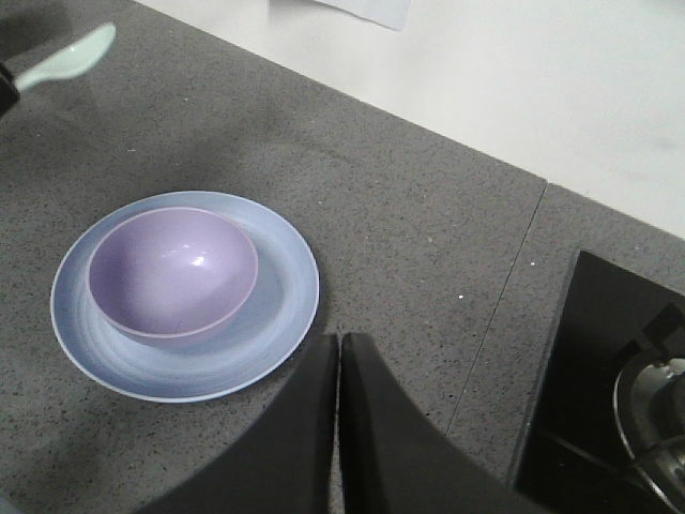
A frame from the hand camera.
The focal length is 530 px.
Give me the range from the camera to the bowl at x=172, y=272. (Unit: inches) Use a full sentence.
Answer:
The camera is separated from the bowl at x=172, y=272 by 18.7 in.
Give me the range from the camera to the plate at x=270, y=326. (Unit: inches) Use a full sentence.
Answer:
The camera is separated from the plate at x=270, y=326 by 18.2 in.
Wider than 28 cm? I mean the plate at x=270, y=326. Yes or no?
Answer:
no
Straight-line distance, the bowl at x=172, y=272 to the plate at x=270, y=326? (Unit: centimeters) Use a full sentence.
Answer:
The actual distance between the bowl at x=172, y=272 and the plate at x=270, y=326 is close to 10.0 cm.
